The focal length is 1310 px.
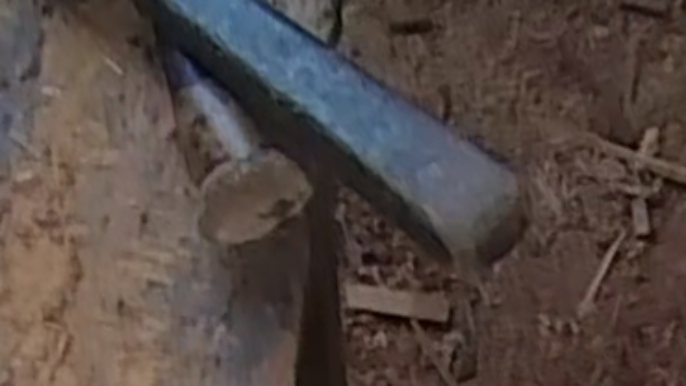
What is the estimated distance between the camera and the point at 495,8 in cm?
122.9

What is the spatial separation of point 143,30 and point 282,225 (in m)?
0.12

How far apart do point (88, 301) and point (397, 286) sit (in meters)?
0.61

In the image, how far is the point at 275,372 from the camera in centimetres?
57.2

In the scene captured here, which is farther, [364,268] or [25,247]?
[364,268]

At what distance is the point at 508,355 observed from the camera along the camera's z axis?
3.876ft

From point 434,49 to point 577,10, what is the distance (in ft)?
0.49

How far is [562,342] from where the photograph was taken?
1.18m

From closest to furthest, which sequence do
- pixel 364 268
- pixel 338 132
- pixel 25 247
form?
pixel 338 132, pixel 25 247, pixel 364 268

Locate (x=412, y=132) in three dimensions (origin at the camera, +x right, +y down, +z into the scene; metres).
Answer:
(0.029, -0.025, 0.539)

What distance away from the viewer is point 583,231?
1217 millimetres

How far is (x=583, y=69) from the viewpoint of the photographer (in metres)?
1.27

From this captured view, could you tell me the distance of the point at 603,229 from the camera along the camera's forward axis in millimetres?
1217

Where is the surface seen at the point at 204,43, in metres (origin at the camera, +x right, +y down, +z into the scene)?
(-0.064, -0.069, 0.607)

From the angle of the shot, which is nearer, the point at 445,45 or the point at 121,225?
the point at 121,225

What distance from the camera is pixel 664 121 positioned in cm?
124.4

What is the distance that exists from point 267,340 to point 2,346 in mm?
117

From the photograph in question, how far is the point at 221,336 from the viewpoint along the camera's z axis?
0.58m

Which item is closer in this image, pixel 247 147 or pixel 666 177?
pixel 247 147

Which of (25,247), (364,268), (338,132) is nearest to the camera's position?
(338,132)

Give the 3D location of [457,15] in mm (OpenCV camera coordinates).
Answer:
(107, -166, 1234)

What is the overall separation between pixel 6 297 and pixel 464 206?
0.22m

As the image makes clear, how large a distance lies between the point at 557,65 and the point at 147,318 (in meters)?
0.77
